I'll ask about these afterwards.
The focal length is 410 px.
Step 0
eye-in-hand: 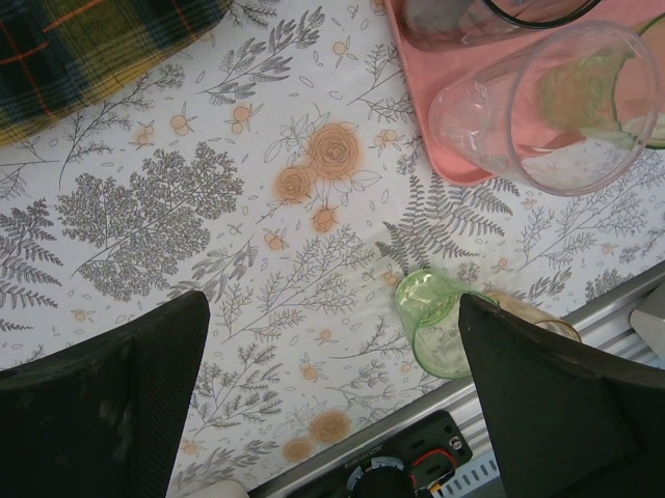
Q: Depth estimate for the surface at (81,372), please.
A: 0.076 m.
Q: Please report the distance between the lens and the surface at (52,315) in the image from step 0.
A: 0.338 m.
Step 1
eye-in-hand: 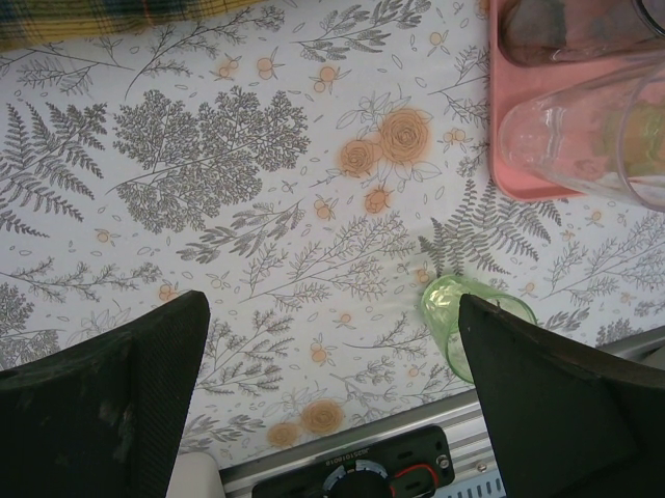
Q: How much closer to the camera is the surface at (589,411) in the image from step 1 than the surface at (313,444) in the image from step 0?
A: 0.337 m.
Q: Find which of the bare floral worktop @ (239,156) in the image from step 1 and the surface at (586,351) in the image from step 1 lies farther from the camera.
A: The bare floral worktop @ (239,156) in the image from step 1.
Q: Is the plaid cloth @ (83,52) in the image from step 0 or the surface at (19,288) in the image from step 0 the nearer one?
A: The plaid cloth @ (83,52) in the image from step 0.
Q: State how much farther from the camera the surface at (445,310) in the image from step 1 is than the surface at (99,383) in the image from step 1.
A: 0.230 m.
